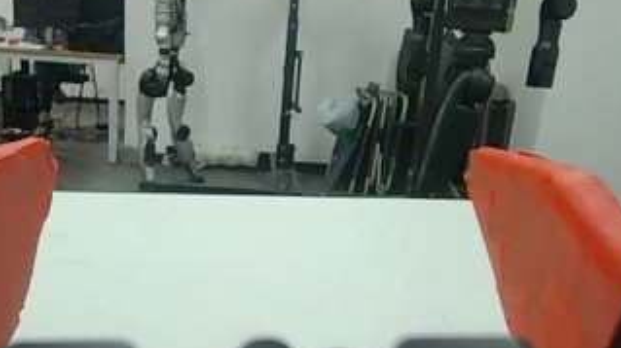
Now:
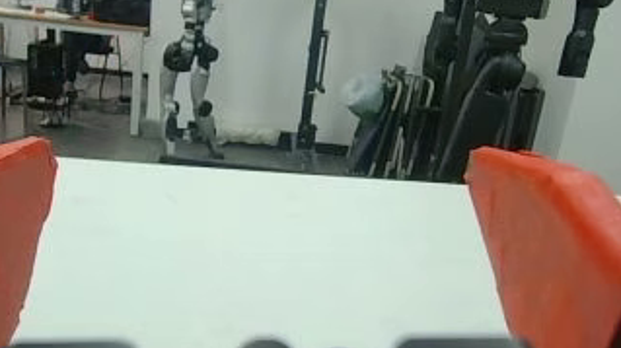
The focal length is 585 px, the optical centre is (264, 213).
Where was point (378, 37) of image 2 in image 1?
[351, 56]
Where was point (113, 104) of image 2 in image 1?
[90, 132]
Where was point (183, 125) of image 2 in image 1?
[162, 150]
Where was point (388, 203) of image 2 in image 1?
[370, 217]
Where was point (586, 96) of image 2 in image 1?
[555, 106]
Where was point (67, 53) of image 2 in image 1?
[41, 83]
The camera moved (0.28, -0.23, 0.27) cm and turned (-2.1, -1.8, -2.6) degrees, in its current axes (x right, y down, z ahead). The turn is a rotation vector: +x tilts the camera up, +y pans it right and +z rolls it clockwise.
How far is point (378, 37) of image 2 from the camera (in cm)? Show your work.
Same point in image 1: (351, 56)
Lens distortion: small
Without the rotation = (351, 56) rotated by (2.1, 1.8, 2.6) degrees = (379, 36)
Parallax in x = 379 − 378 = 1 px, too small to triangulate
Estimated depth ≈ 304.5 cm
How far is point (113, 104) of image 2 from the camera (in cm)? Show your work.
Same point in image 1: (90, 132)
Lens distortion: small
Without the rotation = (90, 132) rotated by (2.1, 1.8, 2.6) degrees = (113, 103)
Parallax in y = 103 − 104 = -1 px, too small to triangulate
Estimated depth ≈ 410.4 cm
